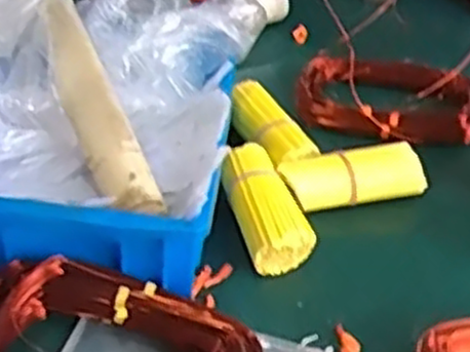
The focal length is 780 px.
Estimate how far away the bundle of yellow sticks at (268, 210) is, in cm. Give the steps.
Edges: (243, 144), (292, 271)
Real size ≈ 11.0 cm
Size in pixels = √((292 - 243)² + (271 - 144)²) = 136 px
Distance = focal length · real size / size in pixels = 780 · 11.0 / 136 = 63.1 cm
